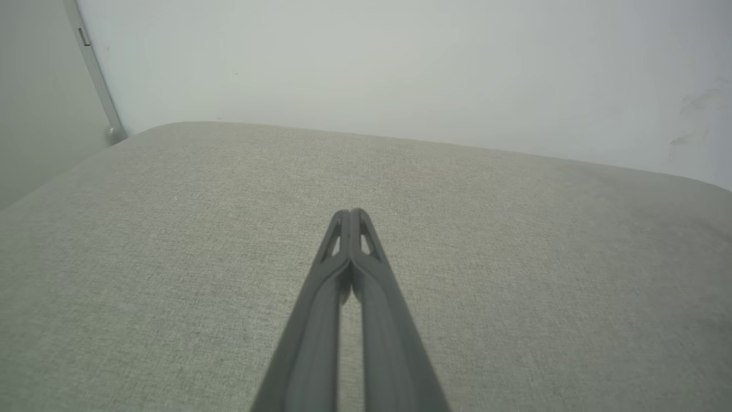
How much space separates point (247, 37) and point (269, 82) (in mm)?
97

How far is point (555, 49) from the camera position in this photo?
1.850ft

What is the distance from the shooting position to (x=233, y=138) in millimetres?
432

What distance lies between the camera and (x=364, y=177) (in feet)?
1.156

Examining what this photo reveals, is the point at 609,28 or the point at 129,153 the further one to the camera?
the point at 609,28

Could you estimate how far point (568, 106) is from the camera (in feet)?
2.046

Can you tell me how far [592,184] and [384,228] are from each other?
0.336m

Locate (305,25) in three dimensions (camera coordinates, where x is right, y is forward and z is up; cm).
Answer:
(-12.7, 57.1, 35.2)

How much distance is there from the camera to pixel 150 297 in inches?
7.88

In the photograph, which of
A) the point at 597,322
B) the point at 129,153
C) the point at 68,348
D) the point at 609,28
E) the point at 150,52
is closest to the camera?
the point at 68,348

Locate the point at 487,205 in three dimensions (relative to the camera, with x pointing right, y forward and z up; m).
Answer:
(0.139, 0.323, -0.011)

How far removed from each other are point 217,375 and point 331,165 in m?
0.260

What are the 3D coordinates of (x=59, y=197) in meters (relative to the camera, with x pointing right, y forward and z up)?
(-0.340, 0.291, -0.002)

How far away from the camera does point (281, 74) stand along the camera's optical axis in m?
0.627

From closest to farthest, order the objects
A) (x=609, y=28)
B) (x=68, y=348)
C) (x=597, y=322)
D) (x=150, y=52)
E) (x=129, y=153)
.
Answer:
(x=68, y=348) < (x=597, y=322) < (x=129, y=153) < (x=609, y=28) < (x=150, y=52)

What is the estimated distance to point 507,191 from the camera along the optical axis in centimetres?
35.4

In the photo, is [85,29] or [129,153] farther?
[85,29]

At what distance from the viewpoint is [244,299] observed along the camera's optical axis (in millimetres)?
206

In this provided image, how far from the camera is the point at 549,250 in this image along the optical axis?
0.272m

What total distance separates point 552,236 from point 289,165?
0.315 meters

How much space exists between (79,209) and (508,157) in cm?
56.5

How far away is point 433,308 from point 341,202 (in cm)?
14.4

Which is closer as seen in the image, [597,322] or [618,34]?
[597,322]
